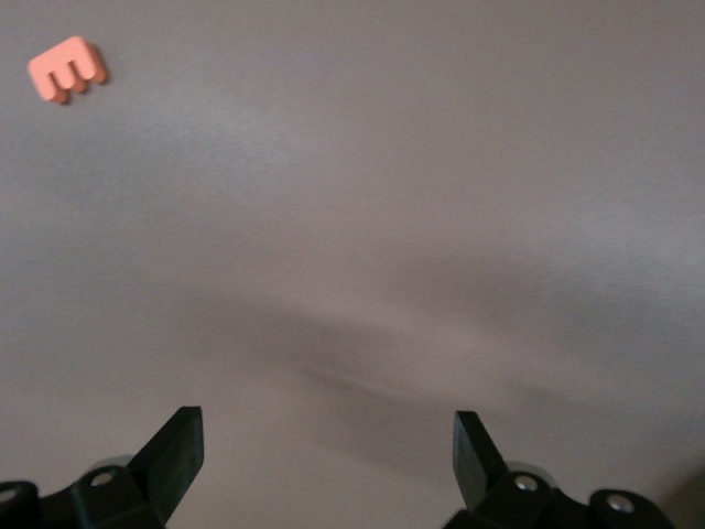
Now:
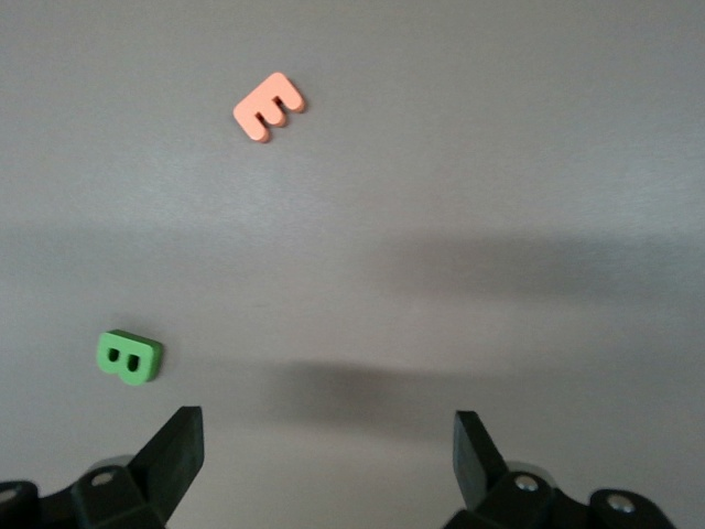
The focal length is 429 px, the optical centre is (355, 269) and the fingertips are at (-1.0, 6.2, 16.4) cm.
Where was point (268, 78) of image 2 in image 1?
[66, 40]
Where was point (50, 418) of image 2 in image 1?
out of view
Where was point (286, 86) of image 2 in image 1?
[84, 53]
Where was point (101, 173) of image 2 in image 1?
out of view
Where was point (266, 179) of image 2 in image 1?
[57, 142]
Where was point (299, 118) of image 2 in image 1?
[97, 87]
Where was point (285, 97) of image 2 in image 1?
[81, 64]
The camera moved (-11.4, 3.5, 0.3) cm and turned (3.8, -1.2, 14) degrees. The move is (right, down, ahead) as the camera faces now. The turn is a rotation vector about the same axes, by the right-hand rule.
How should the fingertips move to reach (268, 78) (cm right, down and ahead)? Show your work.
Same point in image 1: (66, 40)
Lens distortion: small
Without the rotation = (66, 40) rotated by (-3.8, 1.2, -14) degrees = (45, 149)
Disparity in x = 45 − 268 = -223 px
Pixels from centre = 45 − 355 = -310 px
Depth = (focal length × move right − pixels from centre × move ahead) ÷ disparity = (429 × (-11.4) − (-310) × 0.3) ÷ (-223) = (-4890.6 − (-93)) ÷ (-223) = -4797.6 ÷ (-223) = 21.5 cm
Right of the camera = (x − centre x) × depth ÷ focal length = (268 − 355) × 21.5 ÷ 429 = -4.4 cm
Down from the camera = (y − centre y) × depth ÷ focal length = (78 − 269) × 21.5 ÷ 429 = -9.6 cm
Offset = (right, down, depth) − fingertips = (-4.4, -9.6, 21.5) − (-1.0, 6.2, 16.4) = (-3.4, -15.8, 5.1) cm
Between the fingers? no
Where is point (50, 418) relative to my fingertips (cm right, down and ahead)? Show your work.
Same point in image 1: out of view, so can't triangulate
Depth by eye ≈ 24.4 cm
Right of the camera ≈ -17.6 cm
Down from the camera ≈ 8.6 cm
Offset = (right, down, depth) − fingertips = (-17.6, 8.6, 24.4) − (-1.0, 6.2, 16.4) = (-16.6, 2.4, 8.0) cm
Between the fingers? no
